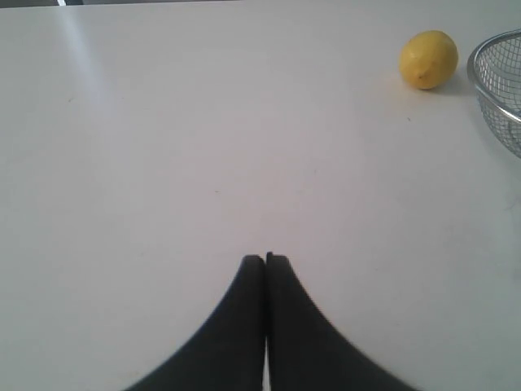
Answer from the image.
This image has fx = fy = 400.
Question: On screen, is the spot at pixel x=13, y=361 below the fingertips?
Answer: yes

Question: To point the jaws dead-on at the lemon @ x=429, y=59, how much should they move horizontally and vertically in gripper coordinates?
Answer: right: 15.4cm and up: 4.3cm

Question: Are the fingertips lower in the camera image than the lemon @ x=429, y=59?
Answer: yes

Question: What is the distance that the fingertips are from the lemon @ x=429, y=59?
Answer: 32.6cm

